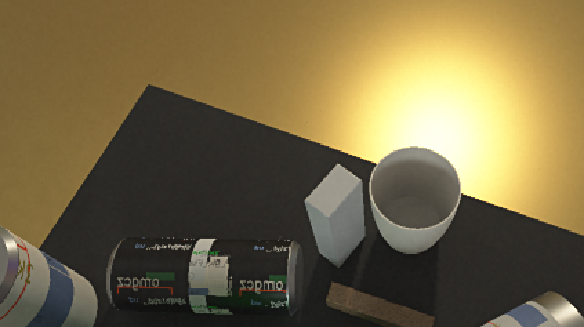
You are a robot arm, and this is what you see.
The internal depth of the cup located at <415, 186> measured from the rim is 71 mm.
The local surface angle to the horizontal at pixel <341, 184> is 0 degrees.
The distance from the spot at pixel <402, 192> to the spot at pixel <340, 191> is 109 mm.
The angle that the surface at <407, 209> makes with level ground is 0 degrees.
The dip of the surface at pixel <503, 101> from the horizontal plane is 0 degrees.
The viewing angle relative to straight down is 27 degrees.
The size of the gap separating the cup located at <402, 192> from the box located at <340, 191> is 5 mm.
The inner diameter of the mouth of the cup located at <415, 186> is 60 mm.
